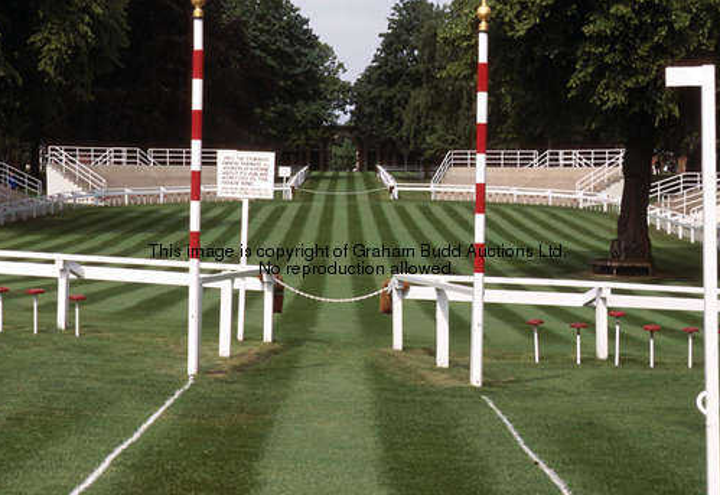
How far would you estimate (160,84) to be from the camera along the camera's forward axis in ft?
219

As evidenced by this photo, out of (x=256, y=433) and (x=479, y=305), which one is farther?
(x=479, y=305)

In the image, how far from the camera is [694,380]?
44.5 feet

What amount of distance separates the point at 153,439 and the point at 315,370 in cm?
491

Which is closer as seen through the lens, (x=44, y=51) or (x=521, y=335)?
(x=521, y=335)

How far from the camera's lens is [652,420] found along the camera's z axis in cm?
1067

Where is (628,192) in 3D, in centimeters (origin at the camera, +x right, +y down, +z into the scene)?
(834, -170, 3197)

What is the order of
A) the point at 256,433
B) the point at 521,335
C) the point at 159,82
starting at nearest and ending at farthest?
the point at 256,433 → the point at 521,335 → the point at 159,82

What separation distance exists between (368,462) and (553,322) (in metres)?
14.1

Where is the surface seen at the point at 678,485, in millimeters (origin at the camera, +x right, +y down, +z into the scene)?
(2505, 1870, 8050)

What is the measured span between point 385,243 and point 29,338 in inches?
917

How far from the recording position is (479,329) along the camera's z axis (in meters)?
12.7

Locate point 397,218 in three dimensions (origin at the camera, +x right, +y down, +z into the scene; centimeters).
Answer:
(171, -132, 4693)

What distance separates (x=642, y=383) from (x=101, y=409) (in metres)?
6.88

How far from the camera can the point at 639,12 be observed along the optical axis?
88.8ft

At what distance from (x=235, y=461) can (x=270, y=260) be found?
948 inches

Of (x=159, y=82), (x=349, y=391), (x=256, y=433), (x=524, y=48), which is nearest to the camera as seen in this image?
(x=256, y=433)

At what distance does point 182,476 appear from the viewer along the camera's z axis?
26.0 ft

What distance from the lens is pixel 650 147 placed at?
31.4 m

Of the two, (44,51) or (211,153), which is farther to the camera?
(211,153)

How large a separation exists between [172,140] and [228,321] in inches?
2323

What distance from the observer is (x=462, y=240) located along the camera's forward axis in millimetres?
39547

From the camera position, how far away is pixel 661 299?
615 inches
